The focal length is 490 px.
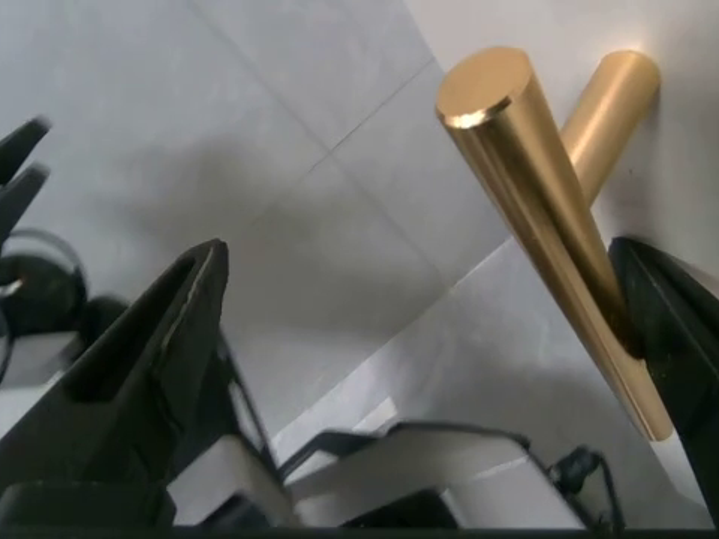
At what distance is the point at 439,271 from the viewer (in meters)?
0.846

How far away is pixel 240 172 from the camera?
61.9cm

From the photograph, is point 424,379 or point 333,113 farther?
point 424,379

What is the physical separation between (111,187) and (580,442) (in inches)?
27.44

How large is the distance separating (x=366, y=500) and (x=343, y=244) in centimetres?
35.7

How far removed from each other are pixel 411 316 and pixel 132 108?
0.561 m

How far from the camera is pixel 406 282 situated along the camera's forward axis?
2.751 feet

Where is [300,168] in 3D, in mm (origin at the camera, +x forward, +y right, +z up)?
(639, -76, 131)

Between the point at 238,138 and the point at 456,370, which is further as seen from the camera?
the point at 456,370

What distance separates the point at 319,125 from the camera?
607 millimetres

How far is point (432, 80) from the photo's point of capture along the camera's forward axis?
0.616m

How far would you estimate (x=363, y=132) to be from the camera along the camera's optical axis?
2.070ft

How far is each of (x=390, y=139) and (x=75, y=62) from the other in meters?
0.358

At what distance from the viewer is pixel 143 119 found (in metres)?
0.542

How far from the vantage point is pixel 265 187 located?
643mm

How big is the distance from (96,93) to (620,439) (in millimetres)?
758

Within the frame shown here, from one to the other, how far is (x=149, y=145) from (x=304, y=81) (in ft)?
0.625

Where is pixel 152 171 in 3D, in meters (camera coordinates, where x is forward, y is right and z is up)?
(0.584, -0.242, 0.115)

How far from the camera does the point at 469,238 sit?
81.8 cm

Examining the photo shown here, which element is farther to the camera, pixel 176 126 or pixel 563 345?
pixel 563 345

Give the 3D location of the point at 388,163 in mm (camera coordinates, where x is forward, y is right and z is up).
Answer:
(673, 40, 145)
